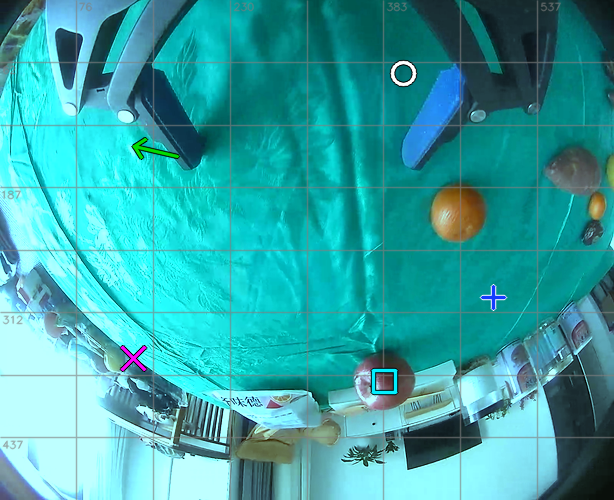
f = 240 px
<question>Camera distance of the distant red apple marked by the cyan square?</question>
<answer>~189 millimetres</answer>
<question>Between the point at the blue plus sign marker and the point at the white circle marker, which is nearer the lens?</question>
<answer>The point at the white circle marker</answer>
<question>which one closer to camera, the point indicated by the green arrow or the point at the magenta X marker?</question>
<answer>The point indicated by the green arrow</answer>
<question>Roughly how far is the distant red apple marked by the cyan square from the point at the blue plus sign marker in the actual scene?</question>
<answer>~146 millimetres</answer>
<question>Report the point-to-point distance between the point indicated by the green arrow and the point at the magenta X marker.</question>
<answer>~606 millimetres</answer>
